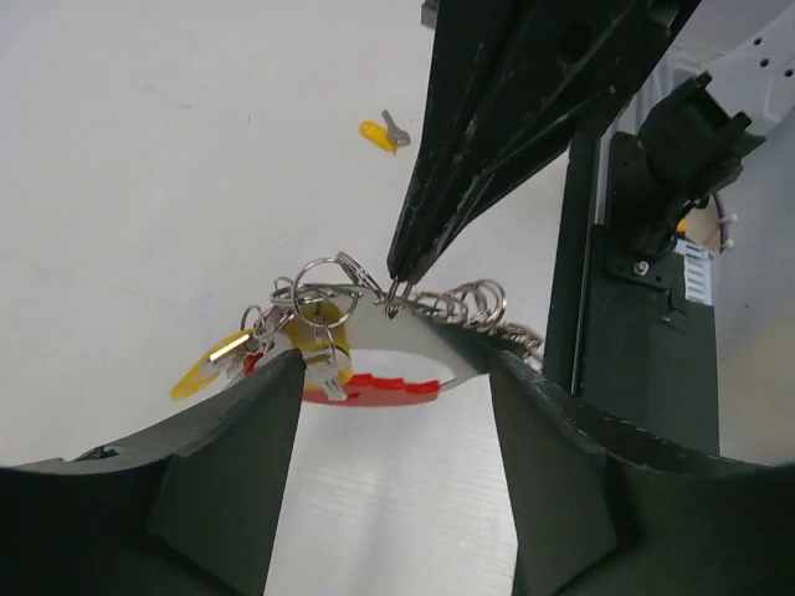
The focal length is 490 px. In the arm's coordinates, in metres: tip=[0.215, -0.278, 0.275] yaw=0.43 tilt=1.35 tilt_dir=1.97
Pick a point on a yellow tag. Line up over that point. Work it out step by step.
Yellow tag: at (370, 129)
Going straight down, the gripper lands at: (350, 475)
Offset right in the picture ≈ 0.004 m
Offset up in the picture ≈ 0.356 m
Picture right, in the arm's axes = (cos(yaw), sin(yaw)) = (cos(0.43), sin(0.43)) = (0.909, 0.417)
Picture up, in the arm's axes = (-sin(yaw), cos(yaw)) = (-0.417, 0.909)
Move = offset right · picture right + offset up · picture up = 0.004 · (0.909, 0.417) + 0.356 · (-0.417, 0.909) = (-0.145, 0.325) m
Goal = tip + move = (0.215, -0.278) + (-0.145, 0.325) = (0.070, 0.047) m
Length of the move = √((-0.145)² + 0.325²) = 0.356 m
Lined up already (within 0.02 m)? 0.356 ≥ 0.02, so no
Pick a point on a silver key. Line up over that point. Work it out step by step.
Silver key: at (399, 137)
Going straight down, the gripper lands at: (350, 475)
Offset right in the picture ≈ 0.034 m
Offset up in the picture ≈ 0.348 m
Picture right, in the arm's axes = (cos(yaw), sin(yaw)) = (cos(0.43), sin(0.43)) = (0.909, 0.417)
Picture up, in the arm's axes = (-sin(yaw), cos(yaw)) = (-0.417, 0.909)
Move = offset right · picture right + offset up · picture up = 0.034 · (0.909, 0.417) + 0.348 · (-0.417, 0.909) = (-0.114, 0.331) m
Goal = tip + move = (0.215, -0.278) + (-0.114, 0.331) = (0.101, 0.053) m
Length of the move = √((-0.114)² + 0.331²) = 0.350 m
Lined up already (within 0.02 m)? 0.350 ≥ 0.02, so no
